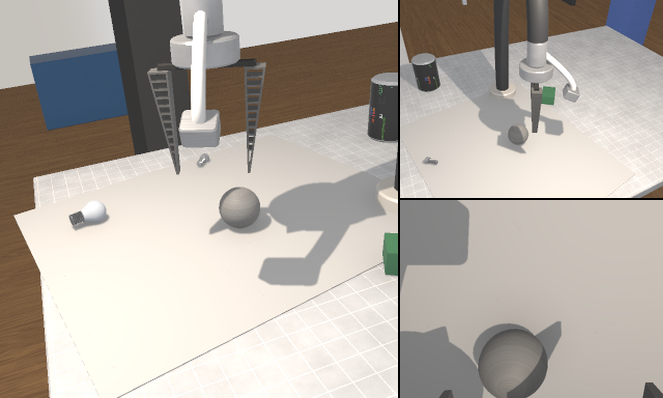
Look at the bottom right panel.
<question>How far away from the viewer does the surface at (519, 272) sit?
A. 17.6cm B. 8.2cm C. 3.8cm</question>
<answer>A. 17.6cm</answer>
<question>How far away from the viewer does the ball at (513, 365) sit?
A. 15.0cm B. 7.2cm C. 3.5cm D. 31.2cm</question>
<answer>A. 15.0cm</answer>
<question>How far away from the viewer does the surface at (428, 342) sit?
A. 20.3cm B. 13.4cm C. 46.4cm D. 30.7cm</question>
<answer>A. 20.3cm</answer>
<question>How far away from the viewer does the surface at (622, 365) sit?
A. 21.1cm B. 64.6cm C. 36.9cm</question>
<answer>A. 21.1cm</answer>
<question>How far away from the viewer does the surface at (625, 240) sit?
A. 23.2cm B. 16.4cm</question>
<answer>B. 16.4cm</answer>
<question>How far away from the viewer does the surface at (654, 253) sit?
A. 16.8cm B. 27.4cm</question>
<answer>A. 16.8cm</answer>
